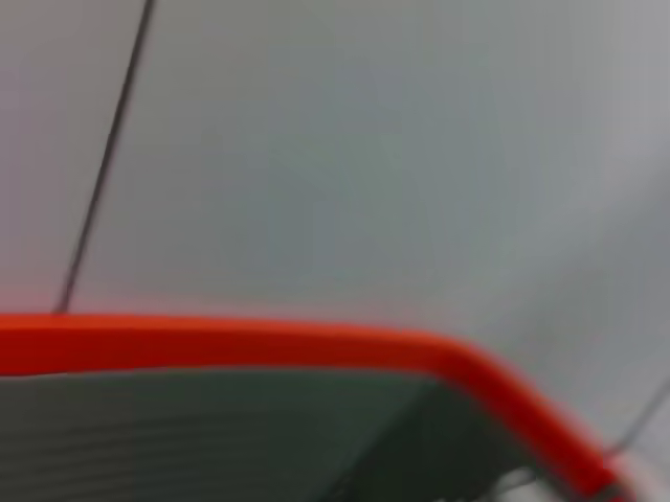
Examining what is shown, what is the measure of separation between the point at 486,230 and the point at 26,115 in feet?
0.859

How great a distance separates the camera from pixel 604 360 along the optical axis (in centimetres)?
59.8

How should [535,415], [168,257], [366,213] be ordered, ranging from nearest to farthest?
[168,257] < [366,213] < [535,415]

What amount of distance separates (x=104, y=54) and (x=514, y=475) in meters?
0.315

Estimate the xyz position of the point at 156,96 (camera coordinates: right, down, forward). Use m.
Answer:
(-0.060, -0.056, 0.224)

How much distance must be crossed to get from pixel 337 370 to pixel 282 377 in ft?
0.115

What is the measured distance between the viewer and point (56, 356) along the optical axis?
0.840 feet

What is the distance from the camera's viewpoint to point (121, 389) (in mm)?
281

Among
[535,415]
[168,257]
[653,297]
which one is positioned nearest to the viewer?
[168,257]

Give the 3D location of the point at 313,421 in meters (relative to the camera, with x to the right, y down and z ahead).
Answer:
(-0.008, 0.094, 0.360)

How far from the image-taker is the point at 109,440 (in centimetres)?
29.3

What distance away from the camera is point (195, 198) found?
25.6 cm

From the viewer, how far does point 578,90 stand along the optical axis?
0.356 metres

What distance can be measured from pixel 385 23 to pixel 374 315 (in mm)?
166

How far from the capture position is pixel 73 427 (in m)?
0.279

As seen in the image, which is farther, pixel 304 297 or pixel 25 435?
pixel 304 297

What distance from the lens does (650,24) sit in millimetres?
361

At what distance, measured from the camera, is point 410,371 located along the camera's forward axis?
0.382 m

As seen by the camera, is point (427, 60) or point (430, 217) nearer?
point (427, 60)

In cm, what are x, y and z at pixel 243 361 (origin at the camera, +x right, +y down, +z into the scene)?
(-4.1, 5.2, 31.0)

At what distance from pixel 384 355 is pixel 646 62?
0.231 metres

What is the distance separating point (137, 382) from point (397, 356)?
0.152 m

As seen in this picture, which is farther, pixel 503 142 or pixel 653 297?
pixel 653 297
